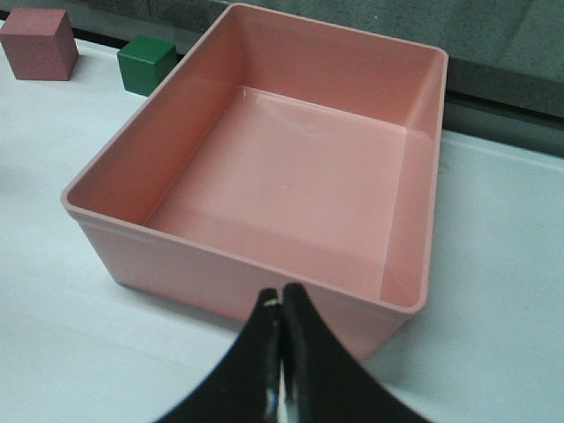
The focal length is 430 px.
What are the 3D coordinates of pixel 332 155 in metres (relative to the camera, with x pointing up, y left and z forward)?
(0.051, -0.059, 0.479)

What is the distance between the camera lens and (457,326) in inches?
14.17

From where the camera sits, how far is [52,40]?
1.589ft

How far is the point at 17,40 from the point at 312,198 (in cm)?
36.9

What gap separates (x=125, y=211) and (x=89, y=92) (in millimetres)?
227

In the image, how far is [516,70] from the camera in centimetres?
45.9

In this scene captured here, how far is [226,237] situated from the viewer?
1.287ft

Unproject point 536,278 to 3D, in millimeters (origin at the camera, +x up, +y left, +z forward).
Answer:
(-70, -235, 400)

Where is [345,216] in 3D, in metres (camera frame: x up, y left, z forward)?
(-0.015, -0.065, 0.423)

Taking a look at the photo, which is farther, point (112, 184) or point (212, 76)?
point (212, 76)

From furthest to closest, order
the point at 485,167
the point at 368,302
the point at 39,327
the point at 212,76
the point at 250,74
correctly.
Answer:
1. the point at 250,74
2. the point at 485,167
3. the point at 212,76
4. the point at 39,327
5. the point at 368,302

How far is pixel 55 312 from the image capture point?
0.335 meters

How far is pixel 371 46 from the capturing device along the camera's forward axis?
1.527 feet

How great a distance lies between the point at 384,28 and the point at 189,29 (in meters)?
0.230

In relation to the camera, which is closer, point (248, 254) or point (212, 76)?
point (248, 254)

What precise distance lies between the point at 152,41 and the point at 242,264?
1.152 ft

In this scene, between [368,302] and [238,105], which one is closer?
[368,302]

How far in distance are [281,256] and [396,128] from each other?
0.782 feet

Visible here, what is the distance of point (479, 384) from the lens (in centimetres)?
33.0

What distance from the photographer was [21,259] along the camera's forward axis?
36.2 centimetres

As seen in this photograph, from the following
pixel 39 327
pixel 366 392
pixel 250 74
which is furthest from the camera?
pixel 250 74

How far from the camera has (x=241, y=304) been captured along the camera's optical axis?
314 mm

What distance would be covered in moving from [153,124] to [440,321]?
0.950ft
